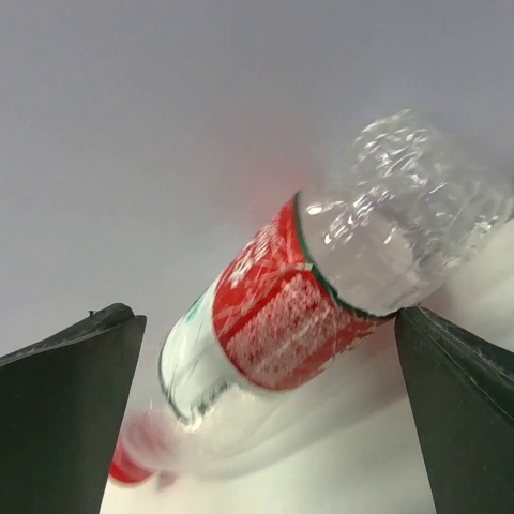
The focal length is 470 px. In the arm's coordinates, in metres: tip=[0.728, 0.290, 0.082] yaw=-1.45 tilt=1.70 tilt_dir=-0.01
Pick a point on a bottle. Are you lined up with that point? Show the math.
Bottle: pixel (364, 243)
Spot straight below the gripper: (267, 313)
Gap right in the image ≈ 0.040 m
Gap up in the image ≈ -0.002 m
Image right, in the arm's axes = (cos(yaw), sin(yaw)) = (cos(-1.45), sin(-1.45)) = (0.121, -0.993)
Image up, in the arm's axes = (-sin(yaw), cos(yaw)) = (0.993, 0.121)
Move = gap right × image right + gap up × image up = 0.040 × (0.121, -0.993) + (-0.002) × (0.993, 0.121) = (0.003, -0.040) m
New position = tip + move = (0.728, 0.290) + (0.003, -0.040) = (0.731, 0.250) m
Distance to move = √(0.003² + (-0.040)²) = 0.040 m
Lined up (within 0.02 m)? 0.040 ≥ 0.02, so no
